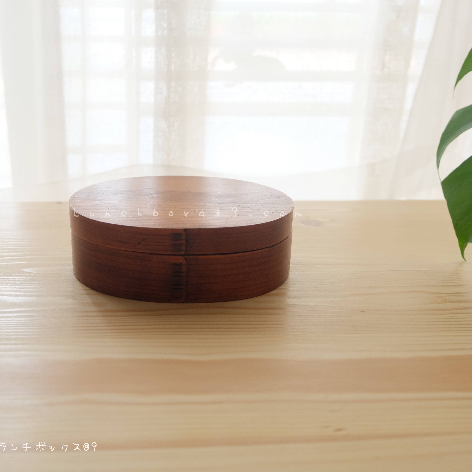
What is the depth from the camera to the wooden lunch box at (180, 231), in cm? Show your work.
Opposite edges: (70, 235), (291, 235)
Physical size parallel to the image plane ≈ 18.0 cm
Size in the image = 291 − 70 = 221 px
Focal length ≈ 590 px
Distance = focal length × physical size ÷ size in the image = 590 × 18.0 ÷ 221 = 48.1 cm
